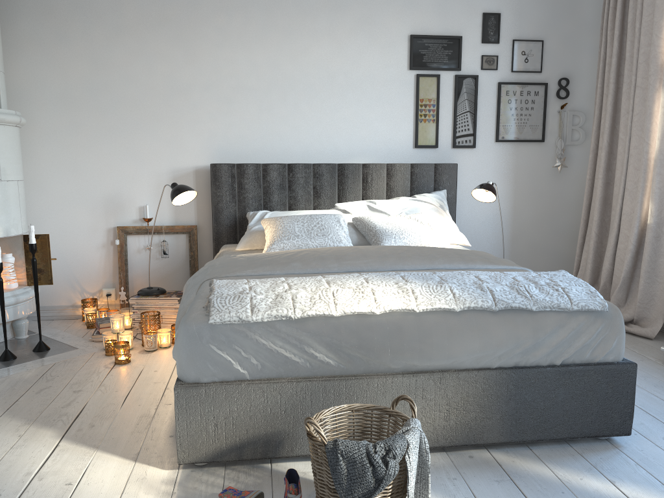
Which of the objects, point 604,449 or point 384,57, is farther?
point 384,57

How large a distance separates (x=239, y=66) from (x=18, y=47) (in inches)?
54.7

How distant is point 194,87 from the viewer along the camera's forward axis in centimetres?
383

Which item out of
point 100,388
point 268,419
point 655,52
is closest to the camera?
point 268,419

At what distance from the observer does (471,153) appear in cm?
413

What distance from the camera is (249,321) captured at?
1.89m

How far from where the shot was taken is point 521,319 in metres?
2.01

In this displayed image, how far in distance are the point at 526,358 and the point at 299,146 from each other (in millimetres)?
2424

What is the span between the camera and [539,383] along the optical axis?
2.05 metres

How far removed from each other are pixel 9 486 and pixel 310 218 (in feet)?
6.51

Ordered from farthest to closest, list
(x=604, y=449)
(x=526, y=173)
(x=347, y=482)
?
(x=526, y=173) → (x=604, y=449) → (x=347, y=482)

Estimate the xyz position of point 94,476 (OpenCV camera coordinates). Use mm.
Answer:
(-793, 728, 1924)

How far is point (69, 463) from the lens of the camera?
201 cm

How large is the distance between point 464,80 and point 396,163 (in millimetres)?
743

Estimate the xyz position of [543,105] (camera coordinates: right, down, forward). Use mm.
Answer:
(1522, -1109, 4134)

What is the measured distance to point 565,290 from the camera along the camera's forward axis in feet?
6.86

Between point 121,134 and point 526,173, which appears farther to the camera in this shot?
point 526,173

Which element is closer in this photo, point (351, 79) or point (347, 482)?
point (347, 482)

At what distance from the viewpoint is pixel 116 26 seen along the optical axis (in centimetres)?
371

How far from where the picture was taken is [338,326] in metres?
1.93

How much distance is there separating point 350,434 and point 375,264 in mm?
1049

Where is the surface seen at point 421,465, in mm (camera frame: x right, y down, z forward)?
(261, 598, 1670)

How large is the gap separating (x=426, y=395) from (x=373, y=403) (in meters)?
0.19
